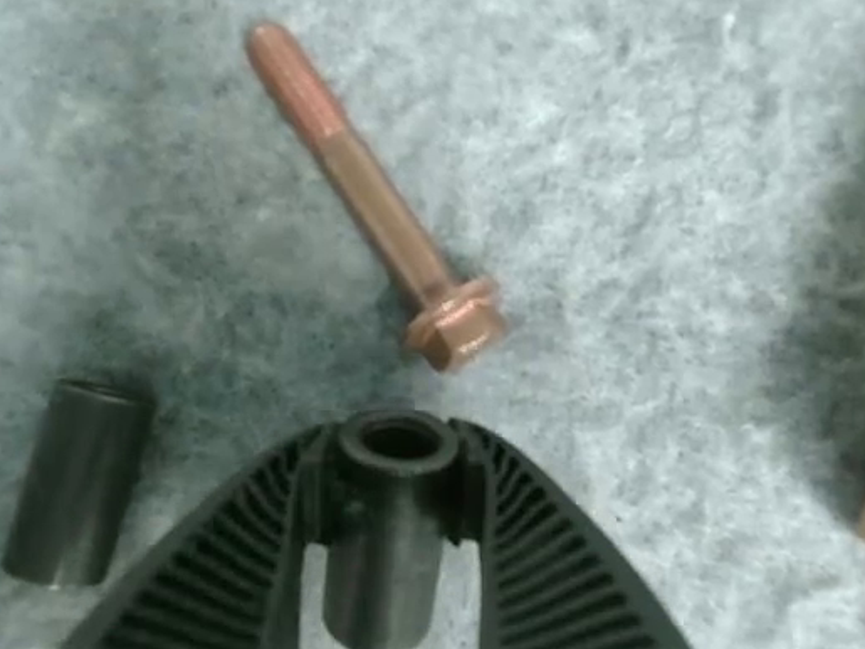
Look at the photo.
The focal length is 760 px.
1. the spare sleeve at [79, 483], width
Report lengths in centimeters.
Around 1.7 cm, I'd say.
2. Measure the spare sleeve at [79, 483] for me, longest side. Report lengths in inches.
Roughly 1.4 in at its longest.
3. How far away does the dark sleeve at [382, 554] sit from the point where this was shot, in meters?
0.109 m, roughly.
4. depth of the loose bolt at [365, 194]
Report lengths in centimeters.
Its depth is about 13.7 cm.
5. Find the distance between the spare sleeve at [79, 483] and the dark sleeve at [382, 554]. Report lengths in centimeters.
That's roughly 5.8 cm.
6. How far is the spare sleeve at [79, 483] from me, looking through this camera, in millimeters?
I'd say 131 mm.
